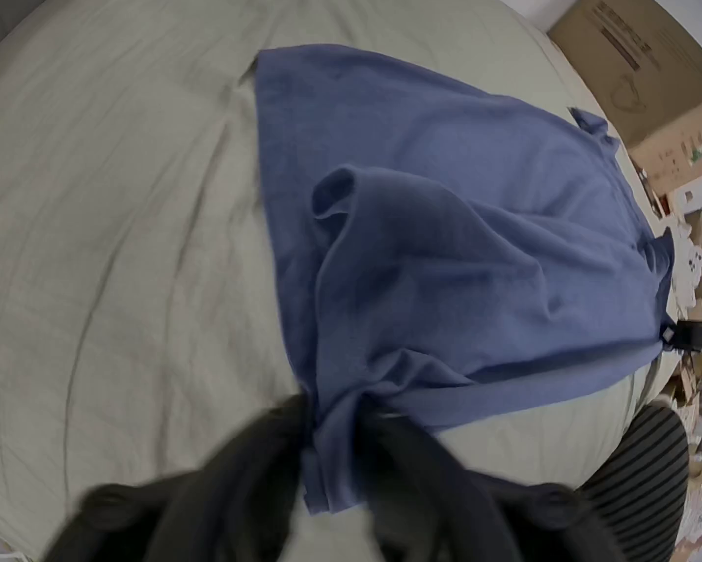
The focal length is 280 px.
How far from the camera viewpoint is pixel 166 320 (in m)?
0.098

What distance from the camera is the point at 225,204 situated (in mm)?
115

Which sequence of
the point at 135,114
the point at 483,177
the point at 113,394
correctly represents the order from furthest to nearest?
the point at 483,177 > the point at 135,114 > the point at 113,394

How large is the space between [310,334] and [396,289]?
0.042 m

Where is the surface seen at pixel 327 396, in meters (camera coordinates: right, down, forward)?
(-0.008, 0.044, 0.100)

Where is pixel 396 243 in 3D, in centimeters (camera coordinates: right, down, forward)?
(2.0, -1.6, 11.9)

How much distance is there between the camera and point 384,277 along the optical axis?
0.119 metres

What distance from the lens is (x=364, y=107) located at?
14.8 cm

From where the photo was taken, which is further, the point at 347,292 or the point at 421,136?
the point at 421,136

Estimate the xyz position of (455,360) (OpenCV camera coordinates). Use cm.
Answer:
(5.0, 3.7, 12.3)

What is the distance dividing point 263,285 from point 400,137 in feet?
0.374

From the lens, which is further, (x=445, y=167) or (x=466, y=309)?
(x=445, y=167)

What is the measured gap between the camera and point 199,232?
109 millimetres

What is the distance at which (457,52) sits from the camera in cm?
22.1

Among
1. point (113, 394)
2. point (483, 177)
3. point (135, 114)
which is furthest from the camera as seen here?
point (483, 177)

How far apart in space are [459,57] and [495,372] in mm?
299

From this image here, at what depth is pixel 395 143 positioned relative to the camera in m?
0.146

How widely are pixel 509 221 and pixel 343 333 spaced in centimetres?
11.6

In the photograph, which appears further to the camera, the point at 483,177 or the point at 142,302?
the point at 483,177

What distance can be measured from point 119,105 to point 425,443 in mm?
225

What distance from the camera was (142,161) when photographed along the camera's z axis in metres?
0.106

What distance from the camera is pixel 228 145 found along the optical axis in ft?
0.398

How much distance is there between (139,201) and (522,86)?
1.346ft
